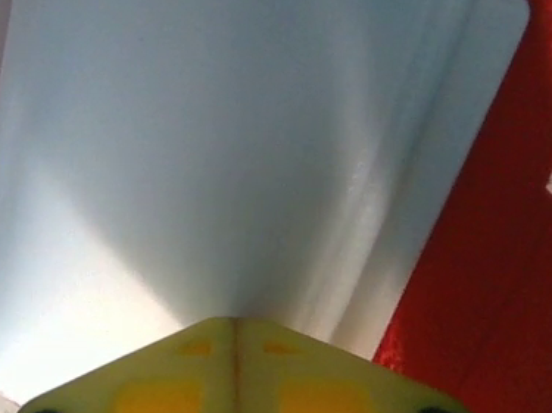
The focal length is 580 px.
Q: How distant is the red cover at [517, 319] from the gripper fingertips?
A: 4.2 centimeters
